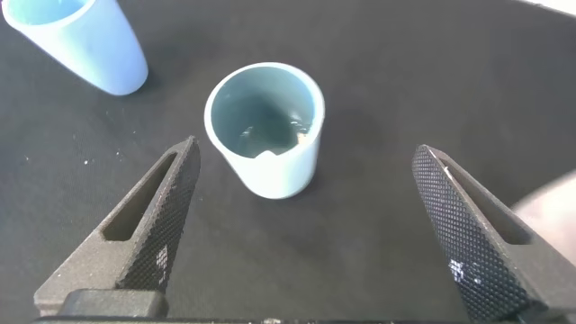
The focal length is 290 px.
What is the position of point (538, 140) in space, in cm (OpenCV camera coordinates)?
(23.8, -2.3, 27.3)

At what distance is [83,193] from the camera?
27.7 cm

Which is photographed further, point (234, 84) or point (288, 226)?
point (288, 226)

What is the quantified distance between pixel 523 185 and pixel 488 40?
168 millimetres

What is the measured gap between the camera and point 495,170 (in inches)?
10.37

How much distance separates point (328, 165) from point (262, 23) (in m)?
0.193

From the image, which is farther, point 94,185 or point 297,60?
point 297,60

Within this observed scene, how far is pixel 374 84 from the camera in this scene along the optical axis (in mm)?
304

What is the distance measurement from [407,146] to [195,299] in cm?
23.2

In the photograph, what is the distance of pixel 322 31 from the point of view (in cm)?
33.5

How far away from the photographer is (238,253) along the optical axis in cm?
24.9

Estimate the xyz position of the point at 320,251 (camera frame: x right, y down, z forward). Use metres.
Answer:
(0.029, 0.073, 0.246)

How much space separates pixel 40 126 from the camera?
31.1cm

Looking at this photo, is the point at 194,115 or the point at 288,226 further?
the point at 194,115

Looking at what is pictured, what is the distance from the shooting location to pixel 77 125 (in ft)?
1.008

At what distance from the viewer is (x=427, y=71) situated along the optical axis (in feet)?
1.009

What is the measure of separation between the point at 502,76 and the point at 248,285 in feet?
1.070
